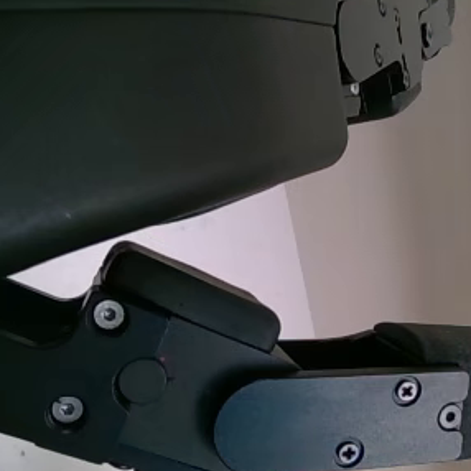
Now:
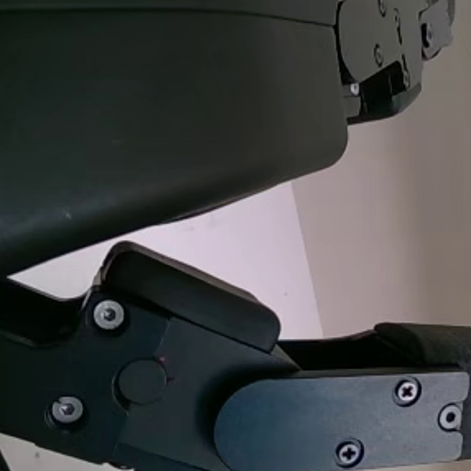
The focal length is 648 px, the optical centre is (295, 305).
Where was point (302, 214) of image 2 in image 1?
[295, 218]
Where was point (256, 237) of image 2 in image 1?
[248, 238]
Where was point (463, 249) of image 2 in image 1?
[456, 252]
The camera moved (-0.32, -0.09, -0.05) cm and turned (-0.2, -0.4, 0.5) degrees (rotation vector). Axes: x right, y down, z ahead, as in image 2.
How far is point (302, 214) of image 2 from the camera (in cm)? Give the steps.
Same point in image 1: (295, 218)
Lens distortion: small
Without the rotation = (295, 218) rotated by (0.2, 0.4, -0.5) degrees = (299, 216)
Parallax in x = 299 - 302 = -3 px, too small to triangulate
Depth ~ 64.5 cm
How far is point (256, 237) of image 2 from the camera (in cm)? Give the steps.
Same point in image 1: (248, 238)
Lens distortion: small
Without the rotation = (248, 238) rotated by (0.2, 0.4, -0.5) degrees = (252, 236)
Parallax in x = 252 - 256 = -4 px, too small to triangulate
Depth ~ 54.1 cm
